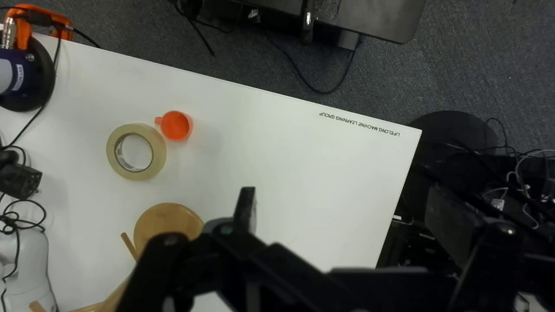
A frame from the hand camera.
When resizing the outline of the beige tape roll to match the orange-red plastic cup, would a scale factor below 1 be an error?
no
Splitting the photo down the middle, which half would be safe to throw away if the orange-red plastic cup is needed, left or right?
right
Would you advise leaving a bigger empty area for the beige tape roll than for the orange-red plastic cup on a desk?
yes
